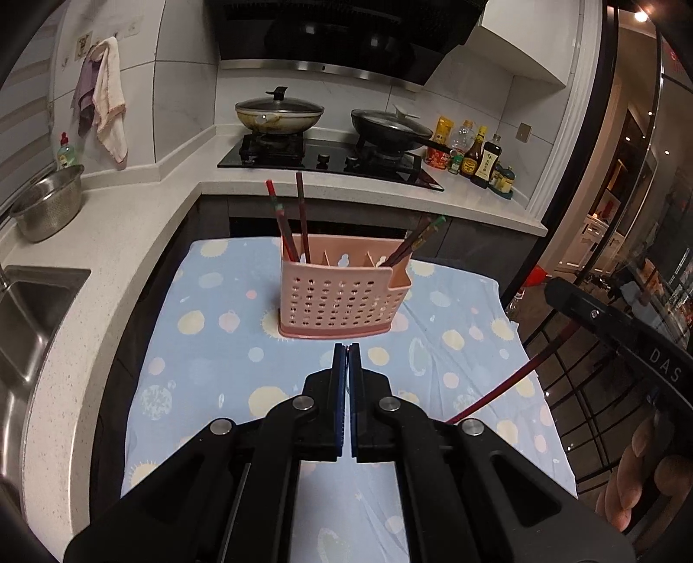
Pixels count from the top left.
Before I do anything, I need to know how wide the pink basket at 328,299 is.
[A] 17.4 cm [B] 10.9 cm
[A]
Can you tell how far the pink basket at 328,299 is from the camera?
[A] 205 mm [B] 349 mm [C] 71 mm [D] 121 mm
[B]
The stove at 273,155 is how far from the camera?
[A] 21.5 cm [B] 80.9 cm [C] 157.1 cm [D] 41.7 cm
[B]
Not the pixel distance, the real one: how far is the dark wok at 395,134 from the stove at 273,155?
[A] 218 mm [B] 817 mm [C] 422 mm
[C]
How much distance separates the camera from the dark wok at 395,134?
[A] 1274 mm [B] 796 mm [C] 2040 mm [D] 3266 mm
[B]
